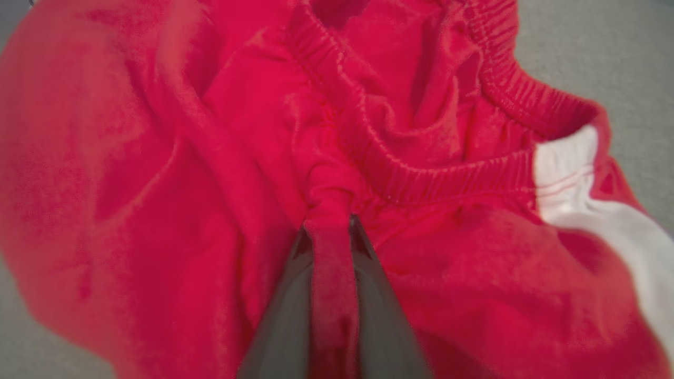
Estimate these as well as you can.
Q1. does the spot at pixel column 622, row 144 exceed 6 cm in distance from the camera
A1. Yep

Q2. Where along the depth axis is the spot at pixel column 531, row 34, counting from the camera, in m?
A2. 0.14 m

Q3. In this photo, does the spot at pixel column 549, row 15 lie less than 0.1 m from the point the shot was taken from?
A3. Nope

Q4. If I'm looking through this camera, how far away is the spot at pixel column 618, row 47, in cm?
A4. 14 cm

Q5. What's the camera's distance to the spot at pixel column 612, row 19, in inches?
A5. 6 in

